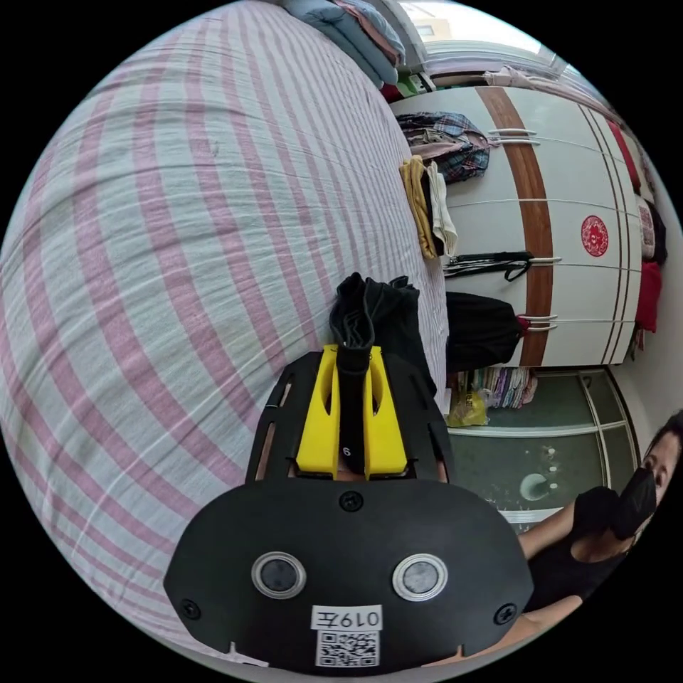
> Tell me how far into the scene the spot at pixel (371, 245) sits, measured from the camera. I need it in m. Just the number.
0.263
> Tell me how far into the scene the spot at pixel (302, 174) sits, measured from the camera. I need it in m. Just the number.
0.144
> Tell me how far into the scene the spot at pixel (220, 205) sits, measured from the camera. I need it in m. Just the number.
0.089
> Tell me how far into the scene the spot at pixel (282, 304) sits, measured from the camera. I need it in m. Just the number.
0.137
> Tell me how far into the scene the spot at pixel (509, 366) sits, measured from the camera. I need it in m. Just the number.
1.691
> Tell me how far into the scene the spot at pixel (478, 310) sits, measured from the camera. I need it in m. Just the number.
1.361
